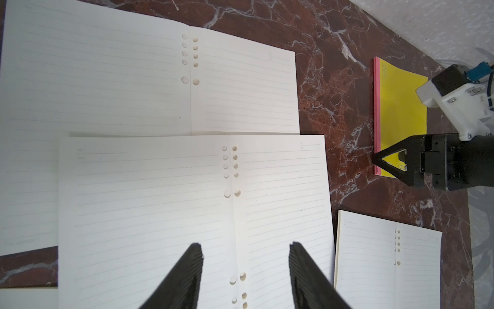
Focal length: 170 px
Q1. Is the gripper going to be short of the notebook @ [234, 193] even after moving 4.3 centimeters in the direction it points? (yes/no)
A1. yes

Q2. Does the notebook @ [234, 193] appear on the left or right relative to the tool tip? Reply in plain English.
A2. Left!

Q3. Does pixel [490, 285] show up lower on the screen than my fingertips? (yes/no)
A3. Yes.

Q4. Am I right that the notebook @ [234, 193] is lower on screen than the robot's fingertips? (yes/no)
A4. No.

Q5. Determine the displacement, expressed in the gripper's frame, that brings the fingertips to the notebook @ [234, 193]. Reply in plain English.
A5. It's 1.3 centimeters to the left, 4.3 centimeters down and 10.0 centimeters forward in the gripper's frame.

